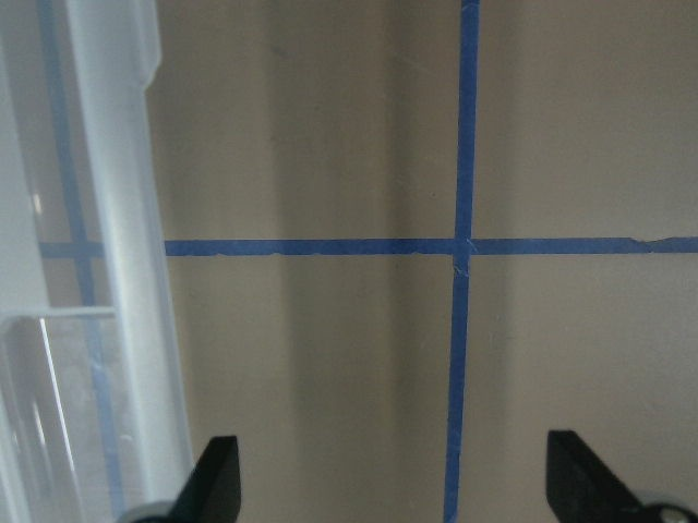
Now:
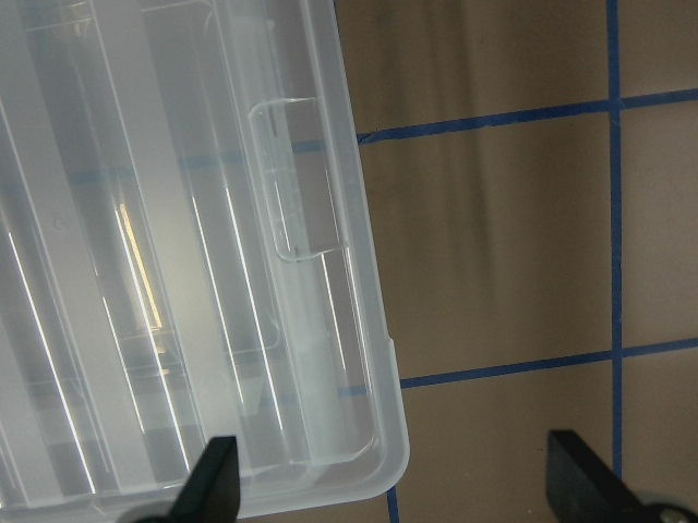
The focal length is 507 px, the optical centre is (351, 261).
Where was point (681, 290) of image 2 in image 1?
hidden
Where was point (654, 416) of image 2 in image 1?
out of view
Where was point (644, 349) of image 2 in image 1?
out of view
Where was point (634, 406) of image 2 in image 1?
out of view
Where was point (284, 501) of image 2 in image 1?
out of view
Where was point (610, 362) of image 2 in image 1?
out of view
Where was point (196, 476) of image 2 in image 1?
on the gripper
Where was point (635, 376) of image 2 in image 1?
out of view
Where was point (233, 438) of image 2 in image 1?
on the gripper
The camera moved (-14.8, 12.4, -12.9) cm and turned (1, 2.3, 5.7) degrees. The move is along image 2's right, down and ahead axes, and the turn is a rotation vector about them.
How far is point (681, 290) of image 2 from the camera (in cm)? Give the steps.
Same point in image 1: hidden, so can't triangulate
Estimated depth ≈ 48.9 cm
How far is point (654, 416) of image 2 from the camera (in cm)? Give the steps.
Same point in image 1: out of view, so can't triangulate
Estimated depth ≈ 52.0 cm
